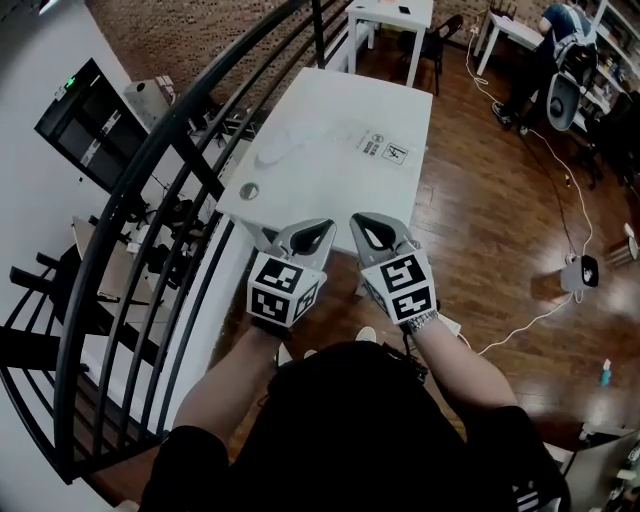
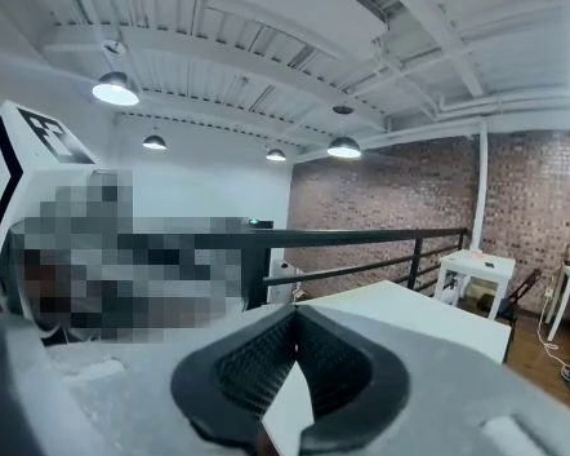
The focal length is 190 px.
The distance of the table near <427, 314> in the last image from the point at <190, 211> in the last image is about 532 cm.
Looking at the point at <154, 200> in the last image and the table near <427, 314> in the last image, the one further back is the point at <154, 200> in the last image.
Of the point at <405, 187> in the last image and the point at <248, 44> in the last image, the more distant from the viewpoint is the point at <405, 187> in the last image.
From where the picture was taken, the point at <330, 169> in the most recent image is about 463 cm away.
